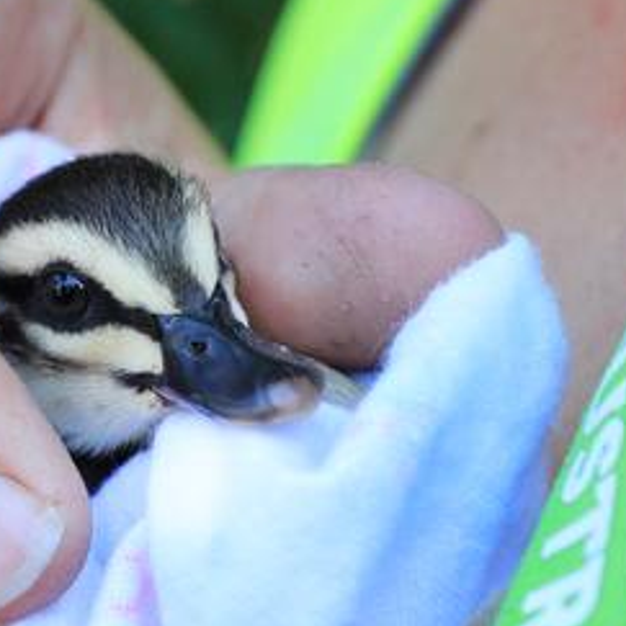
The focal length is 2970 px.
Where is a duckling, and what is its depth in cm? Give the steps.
Position in the image: (130, 310)
Edge pixels: (1, 207), (271, 421)
Apparent span = √((271 − 1)² + (421 − 207)²) = 345 px
Real span ≈ 3.6 cm
Distance from the camera = focal length × real span ÷ apparent span = 2970 × 3.6 ÷ 345 = 31.0 cm
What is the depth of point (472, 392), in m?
0.244
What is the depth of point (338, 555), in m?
0.234
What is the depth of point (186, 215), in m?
0.312
